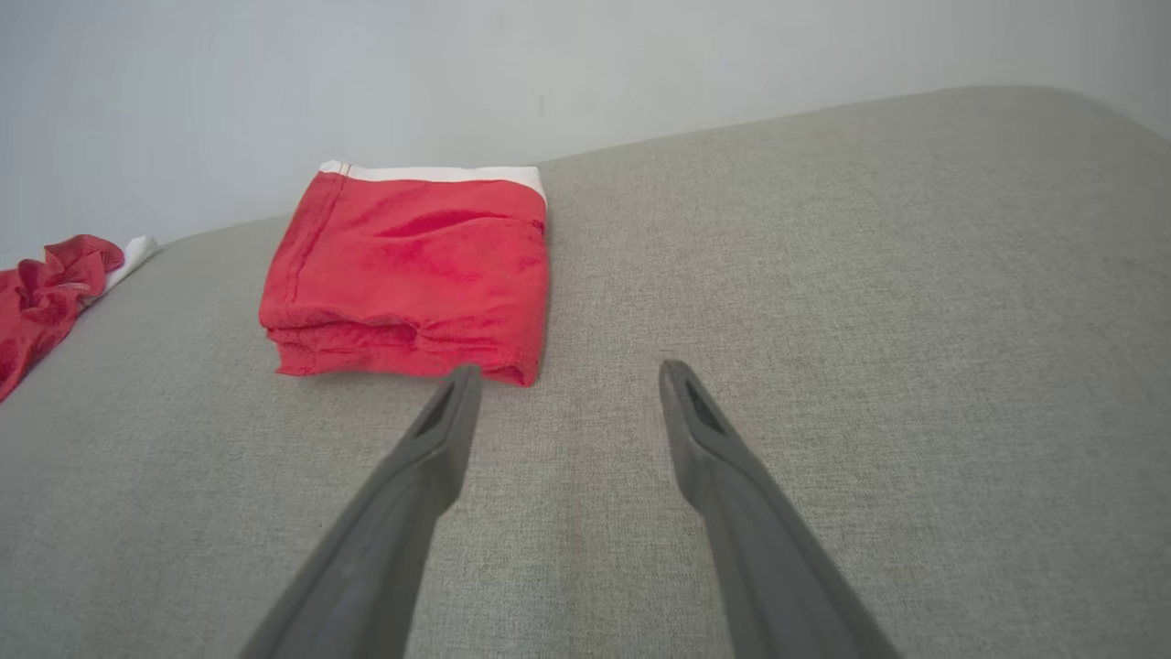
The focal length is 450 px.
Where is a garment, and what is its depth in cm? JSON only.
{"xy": [408, 282], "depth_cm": 23.9}
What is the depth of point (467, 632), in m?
0.17
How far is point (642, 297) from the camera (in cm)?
24.8
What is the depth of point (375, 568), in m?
0.06
